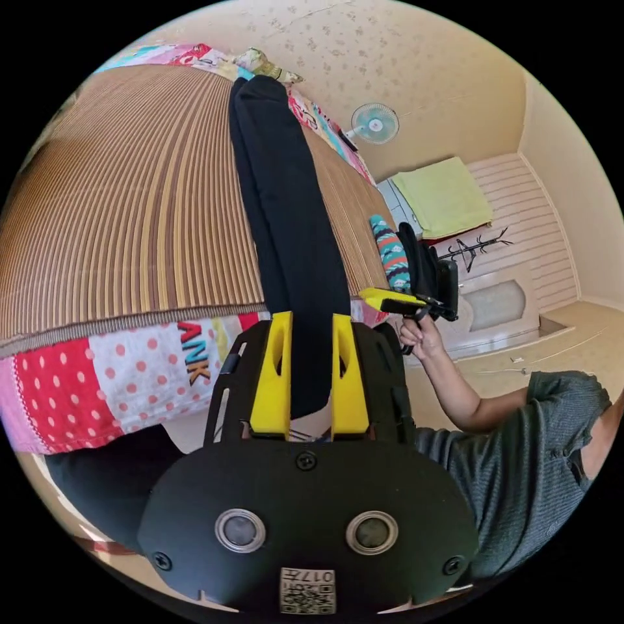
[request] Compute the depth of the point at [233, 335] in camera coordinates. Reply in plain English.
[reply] The point at [233, 335] lies at roughly 21.1 cm from the camera.
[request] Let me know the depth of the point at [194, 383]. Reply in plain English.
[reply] The z-distance from the camera to the point at [194, 383] is 17.6 cm.
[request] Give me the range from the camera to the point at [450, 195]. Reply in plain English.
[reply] In this image, the depth of the point at [450, 195] is roughly 151.8 cm.
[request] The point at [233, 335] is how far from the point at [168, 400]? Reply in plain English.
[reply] The segment joining the point at [168, 400] and the point at [233, 335] has a length of 10.9 cm.
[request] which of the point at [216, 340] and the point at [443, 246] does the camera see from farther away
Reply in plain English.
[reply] In terms of distance to the camera, between the point at [216, 340] and the point at [443, 246] the larger belongs to the point at [443, 246].
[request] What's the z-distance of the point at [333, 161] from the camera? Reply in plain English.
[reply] The camera sees the point at [333, 161] at a depth of 67.7 cm.
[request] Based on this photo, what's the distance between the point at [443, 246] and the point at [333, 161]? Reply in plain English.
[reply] The straight-line distance between the point at [443, 246] and the point at [333, 161] is 195.3 cm.
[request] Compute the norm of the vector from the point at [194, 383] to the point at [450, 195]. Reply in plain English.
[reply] Going straight from the point at [194, 383] to the point at [450, 195] covers 267.2 cm.
